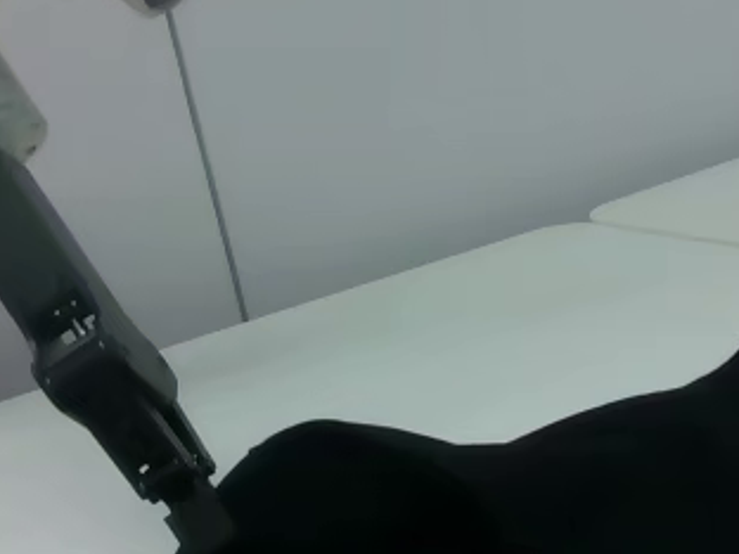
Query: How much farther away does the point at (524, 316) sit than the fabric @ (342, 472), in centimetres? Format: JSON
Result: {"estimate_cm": 26.9}
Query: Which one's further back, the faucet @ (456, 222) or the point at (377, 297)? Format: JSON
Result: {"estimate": null}
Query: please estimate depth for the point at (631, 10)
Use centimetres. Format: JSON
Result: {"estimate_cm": 96.6}
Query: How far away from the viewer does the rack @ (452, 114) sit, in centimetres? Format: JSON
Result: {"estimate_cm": null}
